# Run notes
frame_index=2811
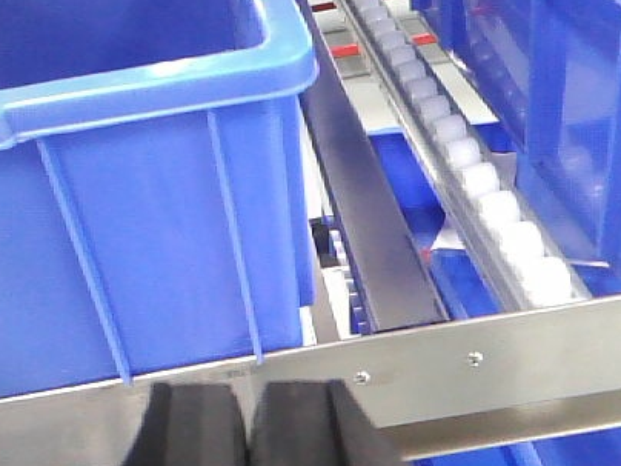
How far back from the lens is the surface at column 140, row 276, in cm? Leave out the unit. 33.3
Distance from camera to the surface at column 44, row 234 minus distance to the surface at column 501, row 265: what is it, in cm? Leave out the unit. -13.5
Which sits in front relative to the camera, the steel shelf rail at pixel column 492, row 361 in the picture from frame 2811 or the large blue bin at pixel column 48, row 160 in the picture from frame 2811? large blue bin
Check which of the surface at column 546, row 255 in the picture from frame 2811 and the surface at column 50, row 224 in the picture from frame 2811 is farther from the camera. surface at column 546, row 255 in the picture from frame 2811
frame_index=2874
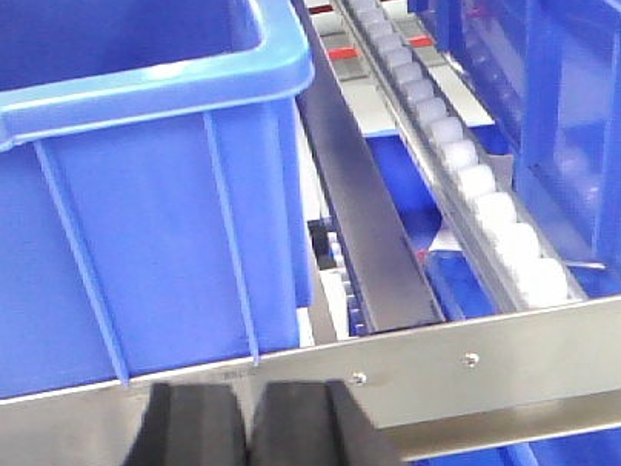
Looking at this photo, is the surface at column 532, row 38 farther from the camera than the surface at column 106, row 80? Yep
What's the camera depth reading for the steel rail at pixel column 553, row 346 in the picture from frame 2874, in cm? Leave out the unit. 39.2
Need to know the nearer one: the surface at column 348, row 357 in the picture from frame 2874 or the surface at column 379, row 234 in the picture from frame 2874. surface at column 348, row 357 in the picture from frame 2874
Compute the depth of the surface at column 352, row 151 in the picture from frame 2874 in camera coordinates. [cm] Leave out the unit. 53.3
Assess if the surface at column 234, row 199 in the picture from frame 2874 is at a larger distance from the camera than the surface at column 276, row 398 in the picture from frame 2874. Yep
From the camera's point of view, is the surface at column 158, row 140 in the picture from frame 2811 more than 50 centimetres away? Nope
